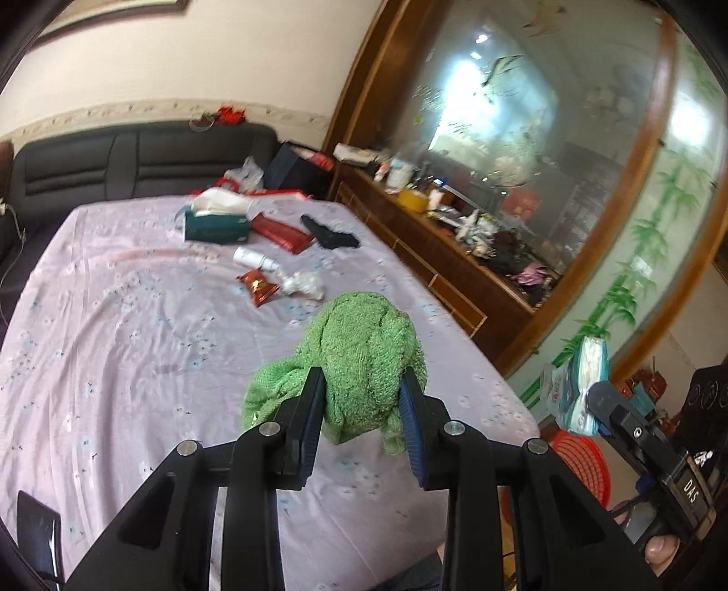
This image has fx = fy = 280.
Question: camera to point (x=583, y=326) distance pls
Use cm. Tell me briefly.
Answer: The z-distance from the camera to point (x=583, y=326) is 61.0 cm.

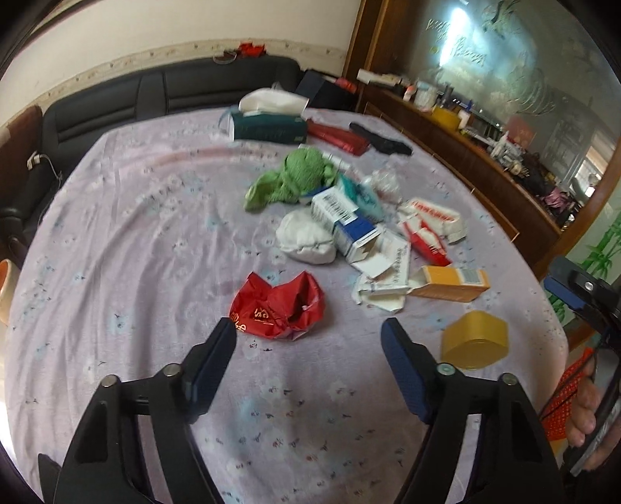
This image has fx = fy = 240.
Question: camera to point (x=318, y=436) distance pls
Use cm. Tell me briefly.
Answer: The z-distance from the camera to point (x=318, y=436) is 14.7 cm.

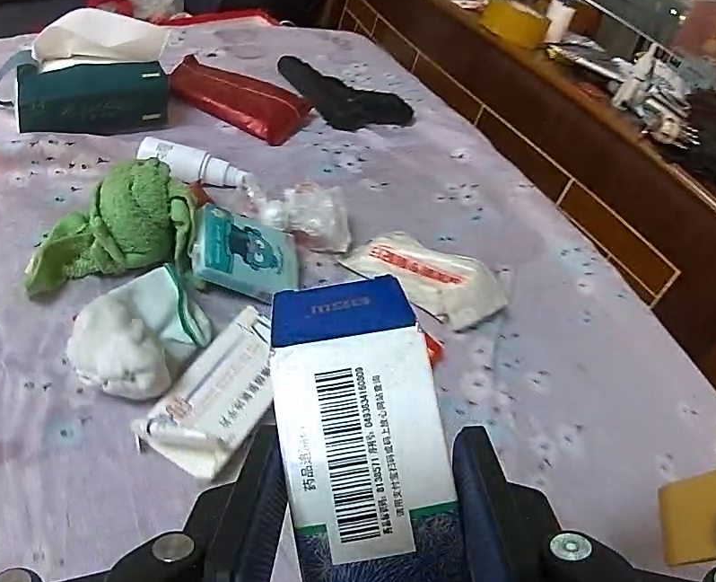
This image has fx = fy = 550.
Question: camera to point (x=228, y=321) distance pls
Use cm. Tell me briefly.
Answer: The z-distance from the camera to point (x=228, y=321) is 35.7 cm.

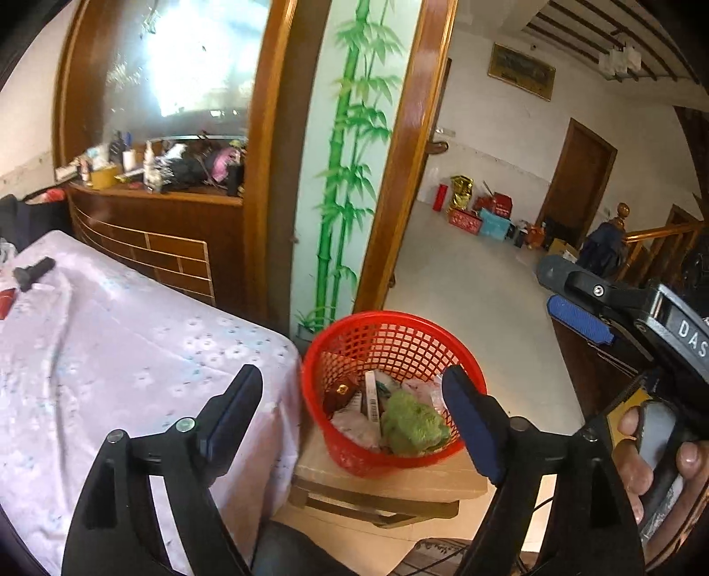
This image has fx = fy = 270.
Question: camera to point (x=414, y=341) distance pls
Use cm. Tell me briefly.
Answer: The z-distance from the camera to point (x=414, y=341) is 37.2 cm.

